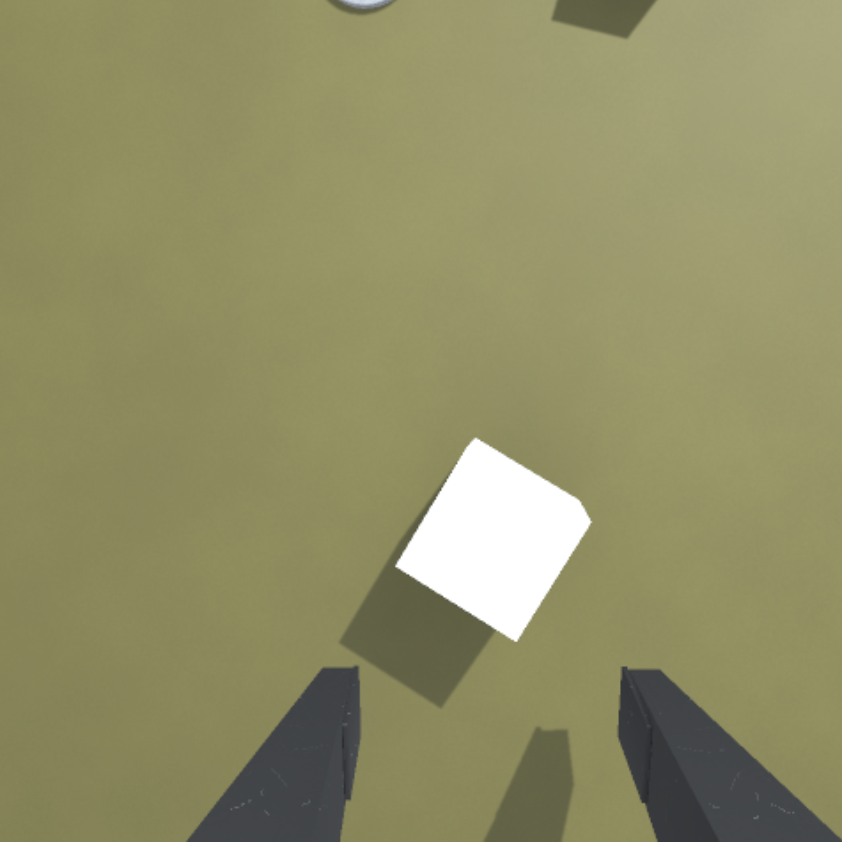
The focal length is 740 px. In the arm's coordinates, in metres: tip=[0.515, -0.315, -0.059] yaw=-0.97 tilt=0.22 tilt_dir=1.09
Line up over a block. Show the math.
Block: at (495, 539)
Going straight down, the gripper lands at: (493, 652)
Gap right in the image ≈ 0.002 m
Gap up in the image ≈ 0.034 m
Image right, in the arm's axes = (cos(yaw), sin(yaw)) = (cos(-0.97), sin(-0.97)) = (0.565, -0.825)
Image up, in the arm's axes = (-sin(yaw), cos(yaw)) = (0.825, 0.565)
Move = gap right × image right + gap up × image up = 0.002 × (0.565, -0.825) + 0.034 × (0.825, 0.565) = (0.029, 0.018) m
Goal = tip + move = (0.515, -0.315) + (0.029, 0.018) = (0.544, -0.297) m
Length of the move = √(0.029² + 0.018²) = 0.034 m
Already lined up (within 0.02 m)? 0.034 ≥ 0.02, so no
